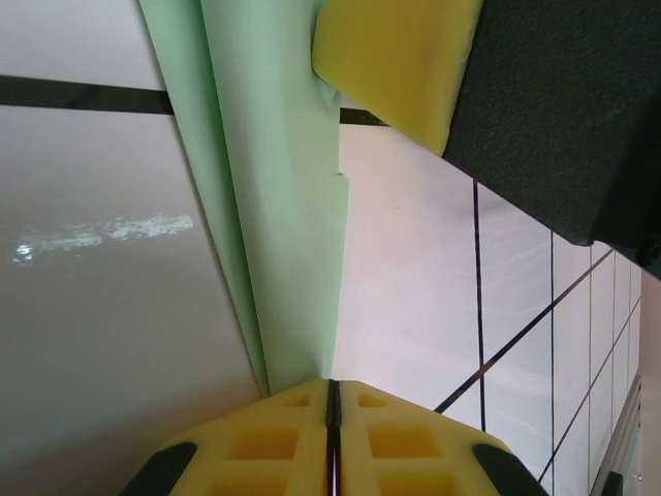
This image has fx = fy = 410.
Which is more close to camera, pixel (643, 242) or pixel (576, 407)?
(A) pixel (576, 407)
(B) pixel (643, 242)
B
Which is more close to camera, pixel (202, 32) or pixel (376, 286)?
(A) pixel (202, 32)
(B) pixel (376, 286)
A
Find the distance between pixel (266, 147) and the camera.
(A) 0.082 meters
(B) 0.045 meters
A
